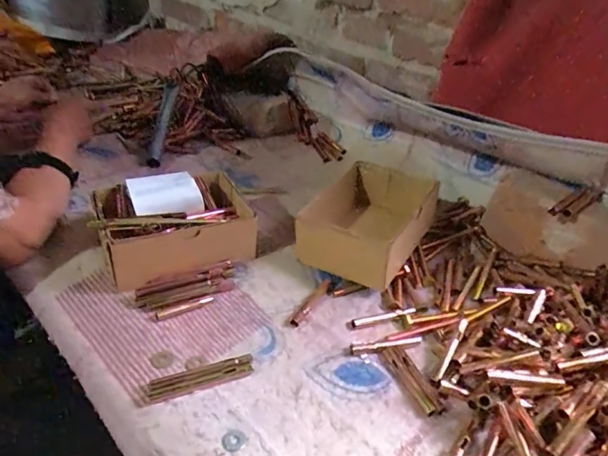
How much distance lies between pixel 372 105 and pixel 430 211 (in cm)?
26.0

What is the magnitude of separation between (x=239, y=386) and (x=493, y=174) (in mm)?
518

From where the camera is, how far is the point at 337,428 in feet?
1.42

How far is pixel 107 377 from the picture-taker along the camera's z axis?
0.47m

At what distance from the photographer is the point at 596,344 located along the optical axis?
464 millimetres

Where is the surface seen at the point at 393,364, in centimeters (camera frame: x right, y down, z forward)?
(9.7, 14.8, 49.2)

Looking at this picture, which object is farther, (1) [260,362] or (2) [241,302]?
(2) [241,302]

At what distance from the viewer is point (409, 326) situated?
0.54 meters

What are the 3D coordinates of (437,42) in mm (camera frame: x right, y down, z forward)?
(219, -304, 743)

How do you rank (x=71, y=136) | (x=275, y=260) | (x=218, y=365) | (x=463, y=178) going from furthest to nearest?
(x=71, y=136)
(x=463, y=178)
(x=275, y=260)
(x=218, y=365)

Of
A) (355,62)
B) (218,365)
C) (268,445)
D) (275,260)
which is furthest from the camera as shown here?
(355,62)

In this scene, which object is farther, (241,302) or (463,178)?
(463,178)

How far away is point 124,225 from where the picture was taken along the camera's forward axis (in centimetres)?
53.4

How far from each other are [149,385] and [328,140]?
2.042 feet

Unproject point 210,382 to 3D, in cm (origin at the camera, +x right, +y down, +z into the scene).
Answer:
(-9.3, 15.5, 45.5)

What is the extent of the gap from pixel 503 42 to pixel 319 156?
0.38 m

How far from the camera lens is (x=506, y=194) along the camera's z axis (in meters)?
0.68

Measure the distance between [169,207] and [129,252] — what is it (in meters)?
0.10

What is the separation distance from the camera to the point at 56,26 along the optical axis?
1146mm

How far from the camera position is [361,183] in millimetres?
698

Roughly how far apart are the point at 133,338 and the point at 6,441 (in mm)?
320

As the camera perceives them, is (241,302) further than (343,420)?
Yes

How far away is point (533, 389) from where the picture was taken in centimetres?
44.4
